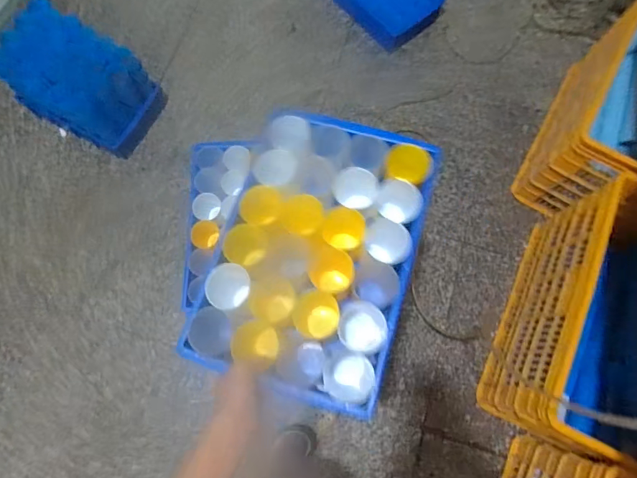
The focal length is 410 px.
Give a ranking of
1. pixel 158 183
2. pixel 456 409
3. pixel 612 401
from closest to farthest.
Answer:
pixel 612 401 → pixel 456 409 → pixel 158 183

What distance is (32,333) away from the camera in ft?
3.943

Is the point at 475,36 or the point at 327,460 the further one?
the point at 475,36

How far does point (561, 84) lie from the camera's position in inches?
56.55

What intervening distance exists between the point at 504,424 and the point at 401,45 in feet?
4.199

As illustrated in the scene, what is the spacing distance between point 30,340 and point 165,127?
2.532 feet

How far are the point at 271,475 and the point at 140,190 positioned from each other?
3.087 ft

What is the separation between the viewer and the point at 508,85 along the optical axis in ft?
4.816

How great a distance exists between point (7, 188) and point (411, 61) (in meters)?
1.413

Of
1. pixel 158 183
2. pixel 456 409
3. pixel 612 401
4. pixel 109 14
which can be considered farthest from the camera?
pixel 109 14

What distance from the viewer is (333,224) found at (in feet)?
1.948

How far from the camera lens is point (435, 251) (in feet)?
4.358

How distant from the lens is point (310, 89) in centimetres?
137.5

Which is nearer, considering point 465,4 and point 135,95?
point 135,95

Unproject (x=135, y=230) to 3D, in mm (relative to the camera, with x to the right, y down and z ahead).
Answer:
(-582, -27, 1308)

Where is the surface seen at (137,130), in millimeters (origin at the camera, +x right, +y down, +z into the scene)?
(-588, -352, 1331)

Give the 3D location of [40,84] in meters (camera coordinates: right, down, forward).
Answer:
(-0.787, -0.436, 1.159)

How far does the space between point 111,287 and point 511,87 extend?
1.494 metres

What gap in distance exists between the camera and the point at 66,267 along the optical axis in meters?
1.250

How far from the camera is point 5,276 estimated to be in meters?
1.243

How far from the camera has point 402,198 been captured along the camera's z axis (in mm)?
663

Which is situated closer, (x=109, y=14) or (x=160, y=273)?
(x=160, y=273)

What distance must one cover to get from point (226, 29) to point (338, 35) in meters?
0.419
